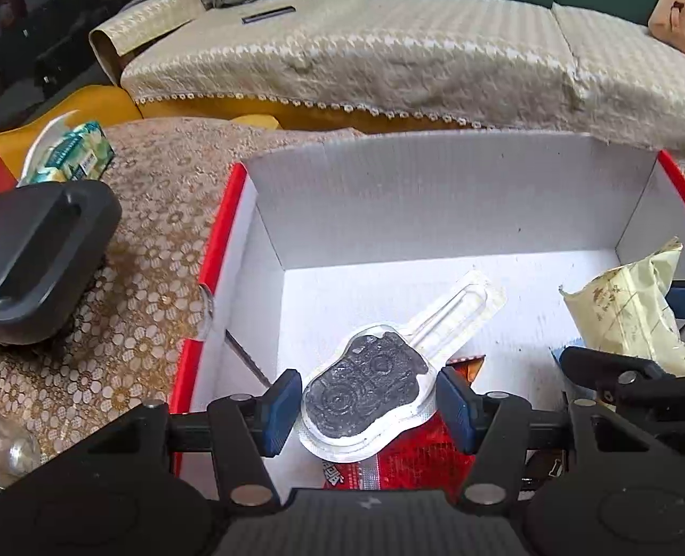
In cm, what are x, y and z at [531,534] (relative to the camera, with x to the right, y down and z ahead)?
(2.8, 3.8, 4.5)

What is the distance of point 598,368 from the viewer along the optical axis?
13.0 centimetres

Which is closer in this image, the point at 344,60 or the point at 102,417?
the point at 102,417

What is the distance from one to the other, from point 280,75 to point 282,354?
837mm

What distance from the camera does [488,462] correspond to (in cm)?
6.8

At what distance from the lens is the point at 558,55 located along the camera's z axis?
2.129ft

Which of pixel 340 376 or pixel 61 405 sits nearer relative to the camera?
pixel 340 376

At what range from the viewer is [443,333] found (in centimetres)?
17.1

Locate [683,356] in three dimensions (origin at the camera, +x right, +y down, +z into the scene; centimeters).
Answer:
(13.2, 3.1, 11.1)

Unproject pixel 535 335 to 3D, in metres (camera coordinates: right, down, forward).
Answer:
(0.130, 0.039, 0.245)

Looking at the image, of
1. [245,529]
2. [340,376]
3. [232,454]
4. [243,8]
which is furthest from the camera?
[243,8]

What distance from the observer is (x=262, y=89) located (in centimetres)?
93.5

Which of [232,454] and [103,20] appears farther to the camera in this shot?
[103,20]

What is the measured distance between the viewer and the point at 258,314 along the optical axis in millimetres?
241

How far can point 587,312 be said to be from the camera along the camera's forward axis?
0.511ft

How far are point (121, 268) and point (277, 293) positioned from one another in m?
0.184

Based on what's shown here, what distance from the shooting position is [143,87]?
1.028m

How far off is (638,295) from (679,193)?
0.367ft

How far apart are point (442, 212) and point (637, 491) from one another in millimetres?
227

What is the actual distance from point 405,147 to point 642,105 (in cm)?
76.4

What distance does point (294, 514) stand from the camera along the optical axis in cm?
5.5

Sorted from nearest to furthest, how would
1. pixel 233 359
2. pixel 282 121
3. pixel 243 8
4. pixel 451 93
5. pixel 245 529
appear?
pixel 245 529, pixel 233 359, pixel 451 93, pixel 282 121, pixel 243 8

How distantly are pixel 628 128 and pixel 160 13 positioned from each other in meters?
1.457
